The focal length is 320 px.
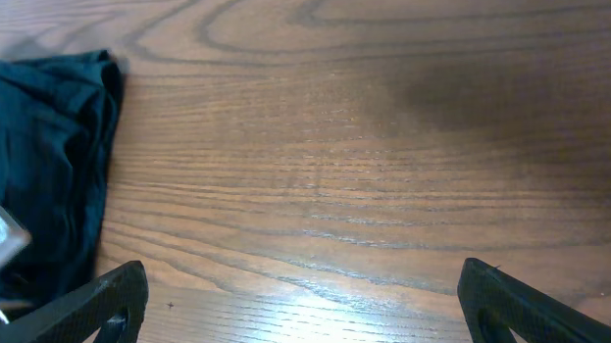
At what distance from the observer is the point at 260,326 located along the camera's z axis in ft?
0.843

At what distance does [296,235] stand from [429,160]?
0.386ft

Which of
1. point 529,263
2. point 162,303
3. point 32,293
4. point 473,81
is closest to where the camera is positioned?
point 529,263

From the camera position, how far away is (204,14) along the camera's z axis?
31.7 centimetres

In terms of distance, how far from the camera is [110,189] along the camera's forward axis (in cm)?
32.2

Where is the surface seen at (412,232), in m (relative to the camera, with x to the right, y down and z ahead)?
(0.078, 0.045, 0.234)

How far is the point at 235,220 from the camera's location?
0.276 metres

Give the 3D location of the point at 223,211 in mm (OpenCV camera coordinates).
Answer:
(-73, 35, 281)

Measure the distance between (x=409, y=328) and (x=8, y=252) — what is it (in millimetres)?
326

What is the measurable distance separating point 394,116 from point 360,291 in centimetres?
13.6

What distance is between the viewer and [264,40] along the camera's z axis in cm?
29.3

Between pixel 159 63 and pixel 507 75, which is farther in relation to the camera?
pixel 159 63

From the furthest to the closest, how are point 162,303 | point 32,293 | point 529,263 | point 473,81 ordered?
1. point 32,293
2. point 162,303
3. point 473,81
4. point 529,263

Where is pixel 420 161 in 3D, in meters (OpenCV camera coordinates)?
(0.086, -0.008, 0.239)

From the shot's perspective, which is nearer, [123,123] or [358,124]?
[358,124]

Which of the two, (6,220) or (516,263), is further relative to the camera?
(6,220)

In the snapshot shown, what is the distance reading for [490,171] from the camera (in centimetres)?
22.4

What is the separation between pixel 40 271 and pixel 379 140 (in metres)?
0.363

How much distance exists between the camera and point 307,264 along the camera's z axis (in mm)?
253

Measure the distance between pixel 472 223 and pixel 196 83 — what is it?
26.8 centimetres

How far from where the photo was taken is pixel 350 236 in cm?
24.6

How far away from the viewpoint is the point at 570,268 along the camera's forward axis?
203 mm

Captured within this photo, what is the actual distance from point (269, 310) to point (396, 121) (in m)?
0.182
